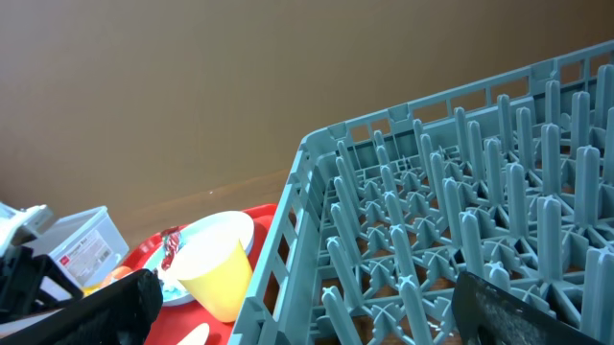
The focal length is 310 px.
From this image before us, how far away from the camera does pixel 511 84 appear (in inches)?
18.03

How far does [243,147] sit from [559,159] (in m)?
0.527

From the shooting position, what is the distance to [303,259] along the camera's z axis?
325 millimetres

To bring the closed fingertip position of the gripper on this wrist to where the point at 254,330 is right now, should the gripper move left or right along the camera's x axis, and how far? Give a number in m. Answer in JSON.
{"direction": "left", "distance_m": 0.034}

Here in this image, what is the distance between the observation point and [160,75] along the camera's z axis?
0.624 metres

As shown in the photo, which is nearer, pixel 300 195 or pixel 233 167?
pixel 300 195

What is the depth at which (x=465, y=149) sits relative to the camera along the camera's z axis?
422 millimetres

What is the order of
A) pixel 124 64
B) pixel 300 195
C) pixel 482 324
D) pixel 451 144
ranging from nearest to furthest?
1. pixel 482 324
2. pixel 300 195
3. pixel 451 144
4. pixel 124 64

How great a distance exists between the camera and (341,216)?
0.303 meters

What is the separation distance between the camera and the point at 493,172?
1.078 ft

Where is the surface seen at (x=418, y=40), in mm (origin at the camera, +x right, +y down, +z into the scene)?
(195, -222, 526)

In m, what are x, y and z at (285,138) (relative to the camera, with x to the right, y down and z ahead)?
(-0.038, -0.068, 0.641)

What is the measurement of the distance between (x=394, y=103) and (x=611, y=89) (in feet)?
0.958

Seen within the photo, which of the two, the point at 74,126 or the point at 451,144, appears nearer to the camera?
the point at 451,144

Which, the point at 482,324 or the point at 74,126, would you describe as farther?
the point at 74,126

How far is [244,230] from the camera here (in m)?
0.459

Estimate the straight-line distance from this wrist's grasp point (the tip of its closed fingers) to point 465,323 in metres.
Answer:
0.047

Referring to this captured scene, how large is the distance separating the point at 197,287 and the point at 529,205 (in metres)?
0.341

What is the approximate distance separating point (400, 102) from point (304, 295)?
16.27 inches

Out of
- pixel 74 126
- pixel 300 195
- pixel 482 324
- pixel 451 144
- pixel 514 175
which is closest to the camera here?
pixel 482 324

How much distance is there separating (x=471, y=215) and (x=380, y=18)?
413 mm

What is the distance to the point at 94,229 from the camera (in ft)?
1.681

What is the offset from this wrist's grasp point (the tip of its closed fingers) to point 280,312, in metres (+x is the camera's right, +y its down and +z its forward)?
(-0.018, 0.078, 0.152)

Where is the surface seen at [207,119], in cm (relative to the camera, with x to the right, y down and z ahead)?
(-20.1, -10.9, 65.0)

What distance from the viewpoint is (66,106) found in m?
0.690

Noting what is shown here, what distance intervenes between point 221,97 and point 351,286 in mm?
477

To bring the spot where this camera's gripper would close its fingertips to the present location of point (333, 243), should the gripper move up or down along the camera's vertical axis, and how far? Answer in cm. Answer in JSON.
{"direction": "down", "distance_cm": 2.4}
